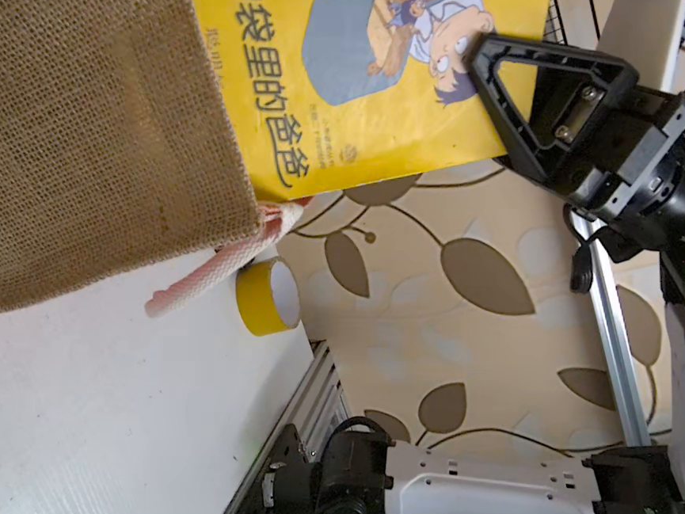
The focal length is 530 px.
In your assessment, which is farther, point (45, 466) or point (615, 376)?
point (615, 376)

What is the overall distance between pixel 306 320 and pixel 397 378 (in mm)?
172

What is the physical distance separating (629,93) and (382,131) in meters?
0.14

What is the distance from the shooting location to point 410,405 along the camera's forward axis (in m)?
0.89

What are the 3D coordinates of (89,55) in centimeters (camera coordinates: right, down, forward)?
(-9.4, -6.9, 18.6)

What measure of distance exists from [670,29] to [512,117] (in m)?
0.10

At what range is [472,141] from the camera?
0.31 meters

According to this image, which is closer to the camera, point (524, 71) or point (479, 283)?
point (524, 71)

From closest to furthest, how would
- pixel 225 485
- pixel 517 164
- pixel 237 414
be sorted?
pixel 517 164
pixel 225 485
pixel 237 414

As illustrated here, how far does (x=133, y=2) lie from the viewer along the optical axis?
17.8 cm

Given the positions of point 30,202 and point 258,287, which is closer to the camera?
point 30,202

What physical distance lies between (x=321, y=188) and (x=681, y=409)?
325 mm

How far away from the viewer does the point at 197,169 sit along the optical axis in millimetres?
201

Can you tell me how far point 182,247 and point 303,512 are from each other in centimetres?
42.3

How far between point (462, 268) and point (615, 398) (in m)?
0.26

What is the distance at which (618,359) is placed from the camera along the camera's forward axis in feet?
2.53

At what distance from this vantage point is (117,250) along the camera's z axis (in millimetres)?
218

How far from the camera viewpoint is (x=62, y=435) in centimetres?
36.1

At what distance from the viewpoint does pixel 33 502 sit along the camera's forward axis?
327 mm

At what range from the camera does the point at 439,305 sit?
0.84 meters

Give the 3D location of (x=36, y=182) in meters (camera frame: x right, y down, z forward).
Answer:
(-0.130, -0.030, 0.209)

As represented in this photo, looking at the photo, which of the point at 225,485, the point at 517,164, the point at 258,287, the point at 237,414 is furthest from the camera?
the point at 258,287

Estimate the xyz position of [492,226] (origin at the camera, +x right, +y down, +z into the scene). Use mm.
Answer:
(203, -37, 787)
